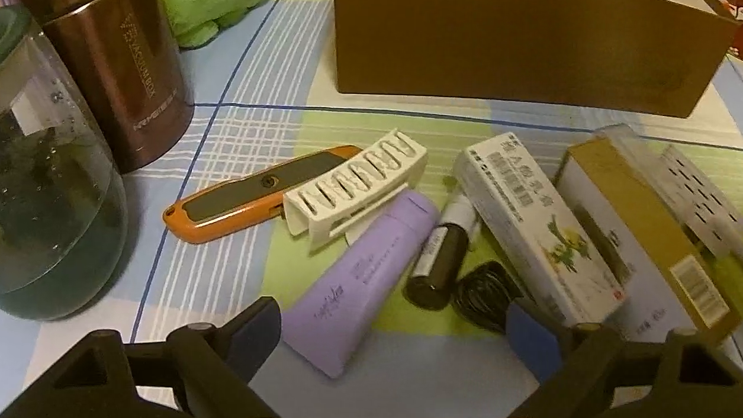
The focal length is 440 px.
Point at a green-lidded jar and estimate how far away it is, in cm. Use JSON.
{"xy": [16, 194], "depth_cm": 14.4}
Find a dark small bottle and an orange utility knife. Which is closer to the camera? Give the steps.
Dark small bottle: pixel (442, 265), depth ~ 23.5 cm
Orange utility knife: pixel (253, 194), depth ~ 26.2 cm
Depths: 23.5 < 26.2
Closer: dark small bottle
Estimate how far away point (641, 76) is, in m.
0.33
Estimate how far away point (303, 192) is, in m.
0.23
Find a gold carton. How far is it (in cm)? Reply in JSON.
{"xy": [649, 235], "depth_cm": 21.0}
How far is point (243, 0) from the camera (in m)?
0.38
